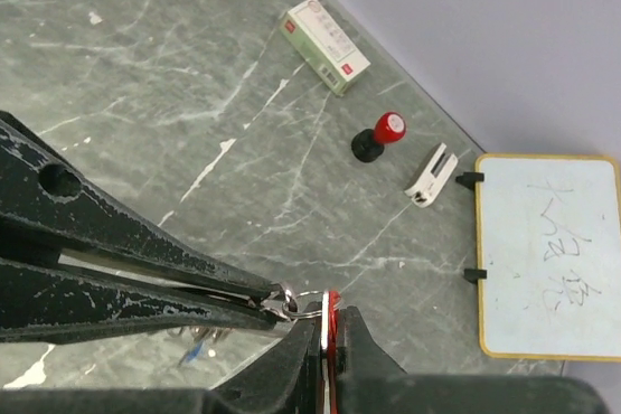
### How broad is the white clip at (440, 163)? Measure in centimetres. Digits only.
4.1

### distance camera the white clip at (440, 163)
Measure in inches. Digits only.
24.5

